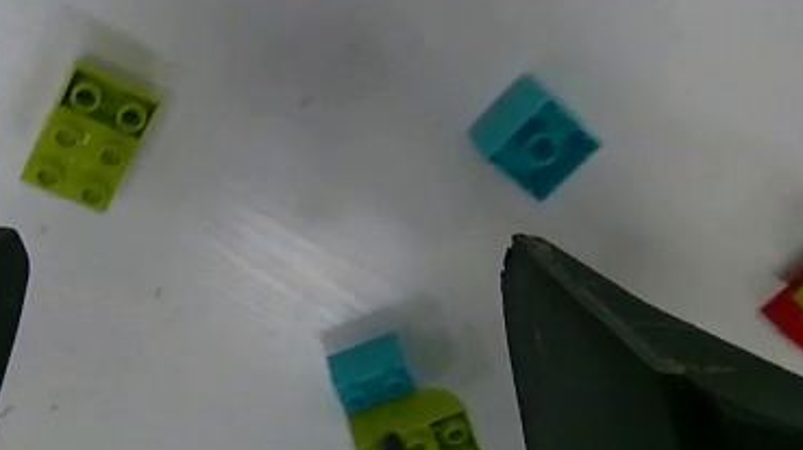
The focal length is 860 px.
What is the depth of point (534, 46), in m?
0.310
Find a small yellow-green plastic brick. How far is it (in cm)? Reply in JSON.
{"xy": [431, 425], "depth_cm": 33.9}
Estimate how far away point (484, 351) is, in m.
0.371
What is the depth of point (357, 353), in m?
0.359
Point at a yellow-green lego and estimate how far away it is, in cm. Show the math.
Position in the image: (103, 114)
Opposite edges: (50, 116), (133, 158)
Size in pixels = √((133 - 50)² + (158 - 116)²) = 93 px
Real size ≈ 3.1 cm
Distance from the camera = focal length × real size / size in pixels = 860 × 3.1 / 93 = 28.7 cm
